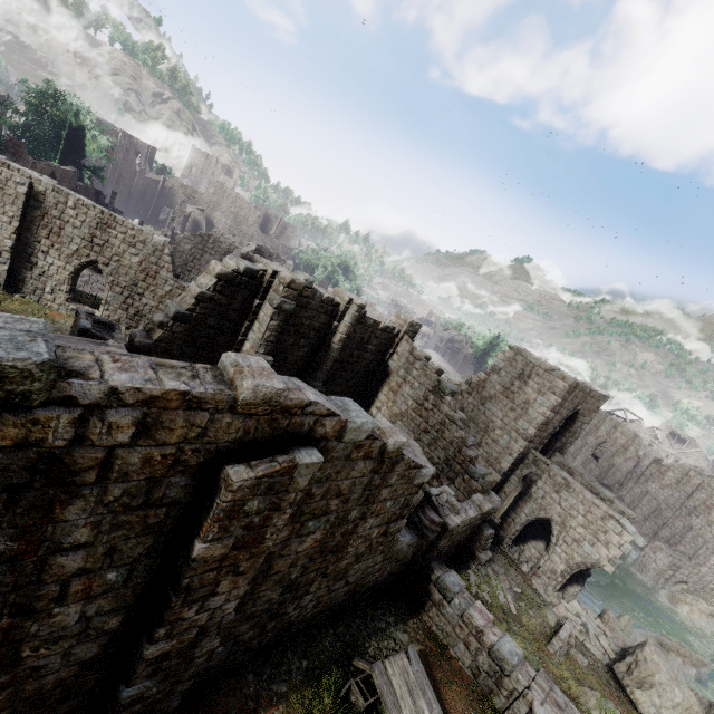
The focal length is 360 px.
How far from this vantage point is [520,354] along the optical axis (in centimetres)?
2112

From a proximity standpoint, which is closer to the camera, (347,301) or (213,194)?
(347,301)

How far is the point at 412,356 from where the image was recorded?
20.2 metres

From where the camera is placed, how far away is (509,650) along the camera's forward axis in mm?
10602

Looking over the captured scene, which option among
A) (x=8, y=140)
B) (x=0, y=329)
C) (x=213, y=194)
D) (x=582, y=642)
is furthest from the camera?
(x=213, y=194)

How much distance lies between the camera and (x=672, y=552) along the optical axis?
31531mm

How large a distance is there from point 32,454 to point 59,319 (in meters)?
21.7

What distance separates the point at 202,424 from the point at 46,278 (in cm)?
2279

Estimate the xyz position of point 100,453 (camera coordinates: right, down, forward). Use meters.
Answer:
(-2.48, 0.94, 3.46)

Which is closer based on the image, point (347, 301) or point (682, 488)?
point (347, 301)

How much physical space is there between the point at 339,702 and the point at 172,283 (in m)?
20.4

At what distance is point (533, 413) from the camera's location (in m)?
19.7

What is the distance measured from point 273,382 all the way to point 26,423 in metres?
2.24

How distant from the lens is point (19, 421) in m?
2.89

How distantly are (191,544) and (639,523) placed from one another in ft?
160

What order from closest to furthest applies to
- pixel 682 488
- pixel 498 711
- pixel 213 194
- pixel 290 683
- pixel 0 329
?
pixel 0 329 < pixel 290 683 < pixel 498 711 < pixel 682 488 < pixel 213 194

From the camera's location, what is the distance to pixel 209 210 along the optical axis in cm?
7394

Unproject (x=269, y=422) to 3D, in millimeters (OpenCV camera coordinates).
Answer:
(-1136, 846, 4629)

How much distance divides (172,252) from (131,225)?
233 centimetres

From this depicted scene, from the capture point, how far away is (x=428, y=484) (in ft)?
59.7

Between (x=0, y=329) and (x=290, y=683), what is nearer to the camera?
(x=0, y=329)

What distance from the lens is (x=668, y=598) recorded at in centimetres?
2969

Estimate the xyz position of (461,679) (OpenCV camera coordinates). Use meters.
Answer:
(3.15, 9.74, 10.77)
